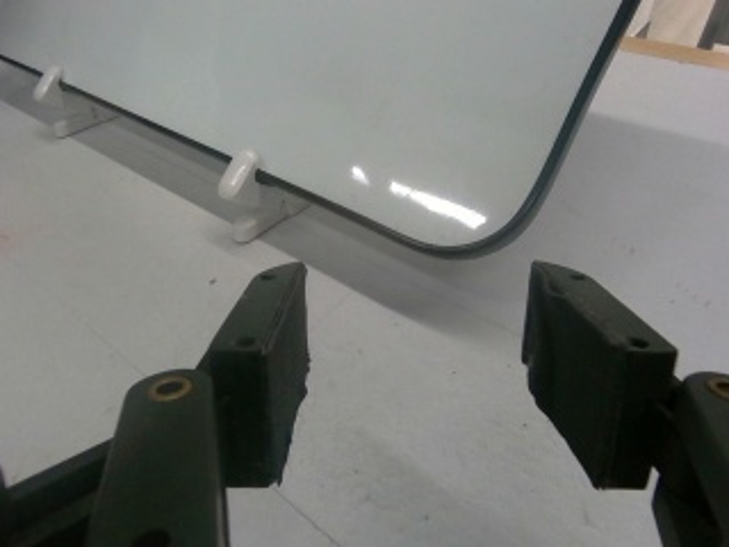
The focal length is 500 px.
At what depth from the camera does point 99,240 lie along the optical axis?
0.23m

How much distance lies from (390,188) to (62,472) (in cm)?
13.9

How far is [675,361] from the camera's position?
68 millimetres

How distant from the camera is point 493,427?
6.11 inches

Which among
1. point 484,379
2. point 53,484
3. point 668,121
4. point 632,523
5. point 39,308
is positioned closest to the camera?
point 53,484

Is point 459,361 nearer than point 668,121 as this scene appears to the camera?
Yes

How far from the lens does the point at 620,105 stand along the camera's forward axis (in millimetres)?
303

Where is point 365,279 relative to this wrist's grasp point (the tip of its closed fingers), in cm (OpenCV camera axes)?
(-1.0, -0.4, 9.3)

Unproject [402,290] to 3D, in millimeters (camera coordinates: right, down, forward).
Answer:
(15, 7, 199)

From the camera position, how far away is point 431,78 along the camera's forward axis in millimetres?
180

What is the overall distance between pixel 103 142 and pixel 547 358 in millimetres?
296

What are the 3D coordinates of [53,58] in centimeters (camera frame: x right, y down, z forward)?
(-18.3, -12.7, 29.3)

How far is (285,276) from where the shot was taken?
9.6 cm

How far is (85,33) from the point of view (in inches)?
11.15

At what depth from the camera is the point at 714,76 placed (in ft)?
1.08

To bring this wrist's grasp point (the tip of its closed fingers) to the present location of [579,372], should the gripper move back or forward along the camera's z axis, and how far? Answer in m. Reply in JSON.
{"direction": "back", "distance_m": 0.033}

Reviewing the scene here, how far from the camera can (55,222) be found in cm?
24.2

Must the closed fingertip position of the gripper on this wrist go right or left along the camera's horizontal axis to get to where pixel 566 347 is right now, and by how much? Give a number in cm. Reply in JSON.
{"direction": "right", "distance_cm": 2.4}

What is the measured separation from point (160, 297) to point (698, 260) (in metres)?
0.22

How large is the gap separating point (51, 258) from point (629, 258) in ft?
0.83

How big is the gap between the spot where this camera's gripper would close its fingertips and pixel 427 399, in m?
0.06

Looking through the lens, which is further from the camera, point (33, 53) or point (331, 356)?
point (33, 53)

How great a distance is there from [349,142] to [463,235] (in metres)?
0.06

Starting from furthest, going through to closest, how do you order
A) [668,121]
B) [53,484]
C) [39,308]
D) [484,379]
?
[668,121] → [39,308] → [484,379] → [53,484]

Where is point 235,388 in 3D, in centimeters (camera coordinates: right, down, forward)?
(-1.9, 1.7, 7.3)

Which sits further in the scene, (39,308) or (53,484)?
(39,308)

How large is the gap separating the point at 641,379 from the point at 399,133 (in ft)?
0.44
